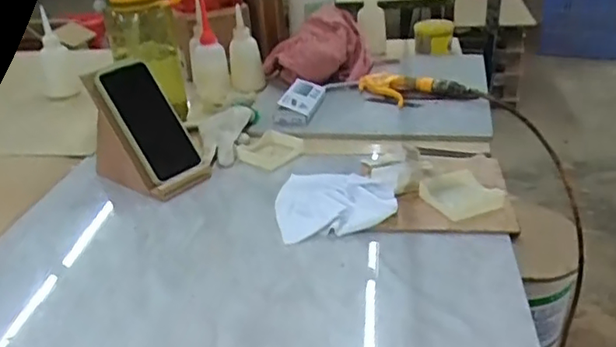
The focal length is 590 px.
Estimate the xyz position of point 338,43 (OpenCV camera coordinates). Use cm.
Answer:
(5.7, -24.0, 109.9)

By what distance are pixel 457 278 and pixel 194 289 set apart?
26.4 centimetres

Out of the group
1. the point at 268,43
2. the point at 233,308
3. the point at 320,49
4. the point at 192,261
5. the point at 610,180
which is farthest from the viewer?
the point at 610,180

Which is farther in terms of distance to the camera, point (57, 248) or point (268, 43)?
point (268, 43)

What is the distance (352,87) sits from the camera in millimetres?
1068

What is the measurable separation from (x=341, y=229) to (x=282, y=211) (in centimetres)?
8.7

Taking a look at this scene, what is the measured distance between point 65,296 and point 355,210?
1.071ft

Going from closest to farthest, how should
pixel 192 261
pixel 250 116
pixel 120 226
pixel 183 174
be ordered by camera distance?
pixel 192 261
pixel 120 226
pixel 183 174
pixel 250 116

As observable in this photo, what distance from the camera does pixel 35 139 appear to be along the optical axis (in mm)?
1247

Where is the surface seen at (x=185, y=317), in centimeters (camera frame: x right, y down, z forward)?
(-11.7, 13.7, 56.5)

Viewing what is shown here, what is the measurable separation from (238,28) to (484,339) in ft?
2.482

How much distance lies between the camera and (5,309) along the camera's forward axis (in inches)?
23.49

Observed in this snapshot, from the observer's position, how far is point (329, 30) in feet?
3.695

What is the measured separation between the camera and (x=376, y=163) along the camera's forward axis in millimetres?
789

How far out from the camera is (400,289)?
576mm

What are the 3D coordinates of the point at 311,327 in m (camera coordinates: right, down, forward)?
(0.003, 0.139, 0.536)

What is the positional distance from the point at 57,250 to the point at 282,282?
0.272 metres

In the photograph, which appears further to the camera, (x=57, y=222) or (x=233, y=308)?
(x=57, y=222)

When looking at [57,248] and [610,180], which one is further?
[610,180]

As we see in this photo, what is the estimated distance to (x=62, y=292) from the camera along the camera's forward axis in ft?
2.054

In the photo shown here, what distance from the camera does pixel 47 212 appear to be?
2.499ft

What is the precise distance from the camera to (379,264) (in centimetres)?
60.5

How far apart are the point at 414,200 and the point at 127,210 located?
35.9cm
